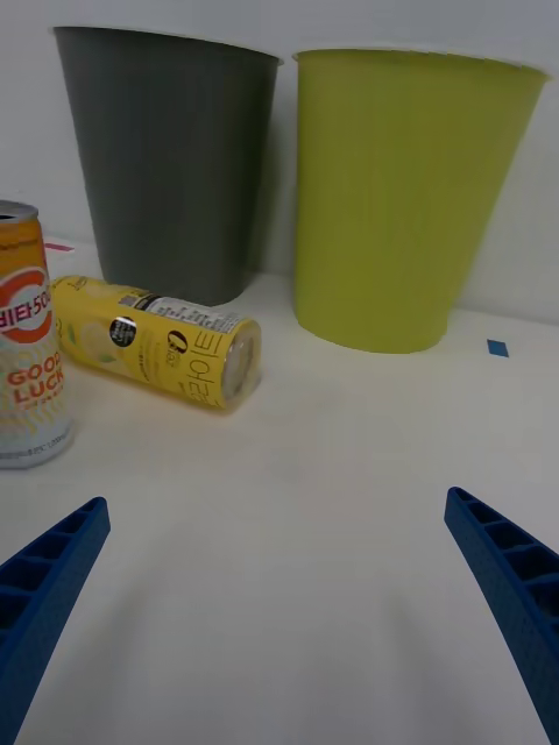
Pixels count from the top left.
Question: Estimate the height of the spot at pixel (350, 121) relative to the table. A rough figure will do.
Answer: Its height is 18 centimetres.

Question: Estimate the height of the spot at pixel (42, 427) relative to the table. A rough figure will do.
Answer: It's 3 centimetres up.

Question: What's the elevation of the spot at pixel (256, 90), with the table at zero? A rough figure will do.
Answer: Its height is 20 centimetres.

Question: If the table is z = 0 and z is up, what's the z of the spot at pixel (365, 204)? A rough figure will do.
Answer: Its height is 13 centimetres.

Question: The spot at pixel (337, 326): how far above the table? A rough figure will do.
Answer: It's 2 centimetres up.

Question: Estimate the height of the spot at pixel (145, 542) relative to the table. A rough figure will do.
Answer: Its height is 0 centimetres.

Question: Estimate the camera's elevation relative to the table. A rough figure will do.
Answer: The camera is at 18 centimetres.

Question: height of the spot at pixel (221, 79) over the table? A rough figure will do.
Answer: Its height is 20 centimetres.

